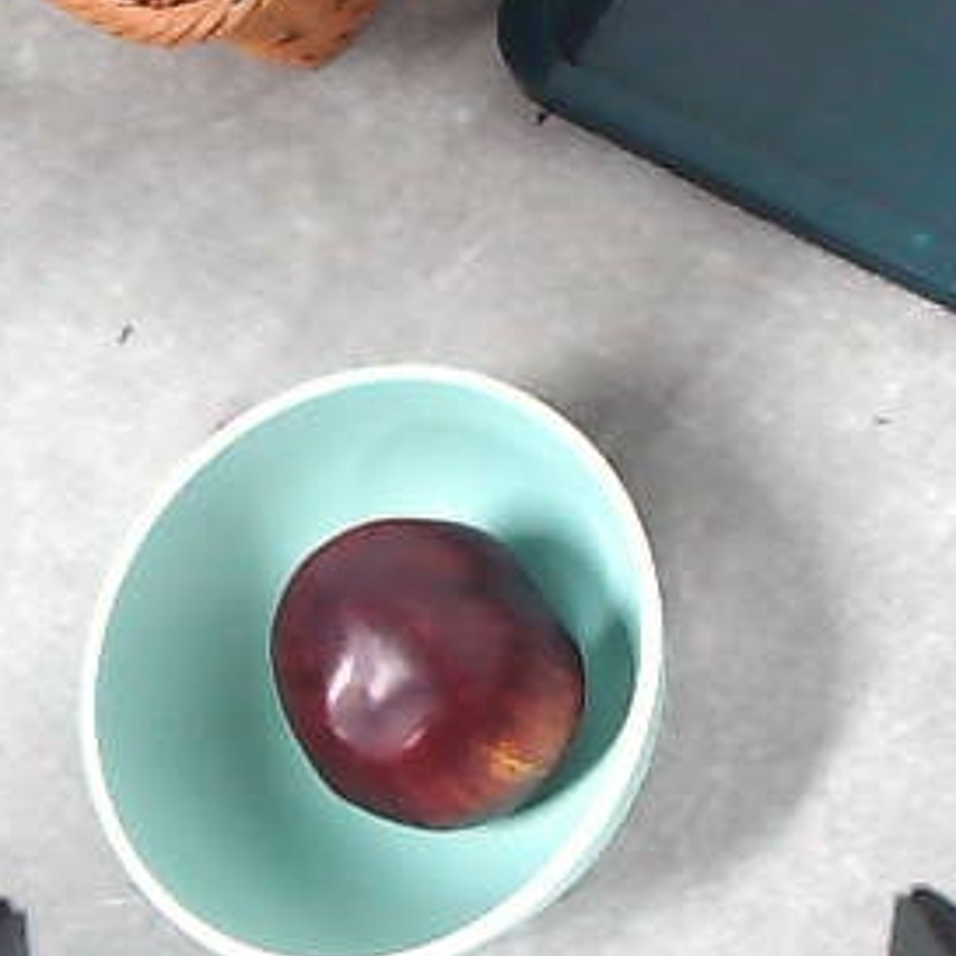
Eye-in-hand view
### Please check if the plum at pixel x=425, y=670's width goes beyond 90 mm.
No.

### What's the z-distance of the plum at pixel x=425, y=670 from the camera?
Around 28 cm.

